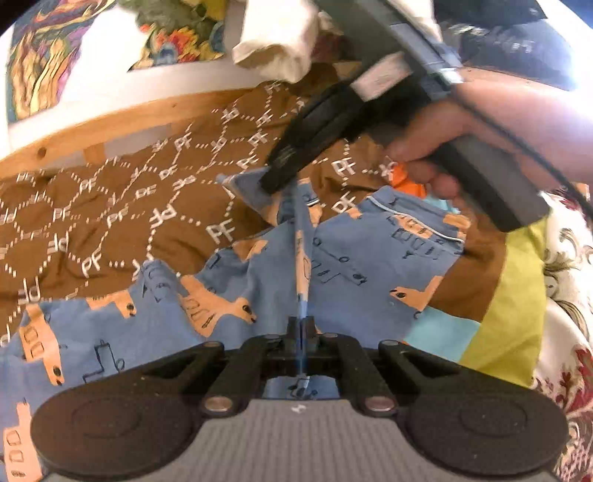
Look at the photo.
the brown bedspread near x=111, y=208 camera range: 303mm
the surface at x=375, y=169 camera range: 336mm
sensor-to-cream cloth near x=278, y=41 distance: 296mm
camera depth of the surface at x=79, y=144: 352mm
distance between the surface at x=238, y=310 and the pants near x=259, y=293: 22mm
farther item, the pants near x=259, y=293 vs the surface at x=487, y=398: the pants near x=259, y=293
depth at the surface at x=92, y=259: 233mm
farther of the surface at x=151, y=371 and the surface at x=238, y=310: the surface at x=238, y=310
